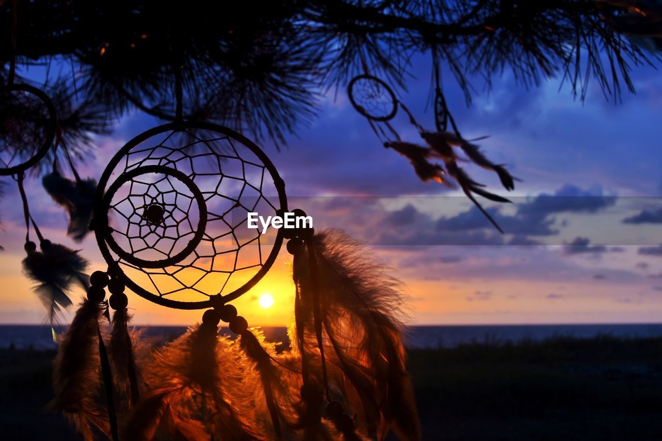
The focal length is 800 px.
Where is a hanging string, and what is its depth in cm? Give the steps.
Pixel: (25, 205)
Edge pixels: (20, 172), (29, 241)
Apparent size = √((29 - 20)² + (241 - 172)²) = 70 px
Real size ≈ 6.9 cm
Depth = focal length × real size / apparent size = 800 × 6.9 / 70 = 78.9 cm
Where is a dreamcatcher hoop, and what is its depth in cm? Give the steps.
Pixel: (202, 212)
Edge pixels: (100, 248), (274, 167)
Apparent size = √((274 - 100)² + (248 - 167)²) = 192 px
Real size ≈ 14.2 cm
Depth = focal length × real size / apparent size = 800 × 14.2 / 192 = 59.2 cm
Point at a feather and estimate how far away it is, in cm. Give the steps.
Pixel: (80, 373)
Edge pixels: (80, 305), (86, 439)
Apparent size = √((86 - 80)² + (439 - 305)²) = 134 px
Real size ≈ 10.9 cm
Depth = focal length × real size / apparent size = 800 × 10.9 / 134 = 65.1 cm
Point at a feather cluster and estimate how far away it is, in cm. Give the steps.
Pixel: (359, 335)
Edge pixels: (323, 231), (401, 438)
Apparent size = √((401 - 323)² + (438 - 231)²) = 221 px
Real size ≈ 17.8 cm
Depth = focal length × real size / apparent size = 800 × 17.8 / 221 = 64.4 cm
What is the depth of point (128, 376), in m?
0.643
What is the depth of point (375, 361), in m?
0.646
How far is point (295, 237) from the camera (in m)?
0.631
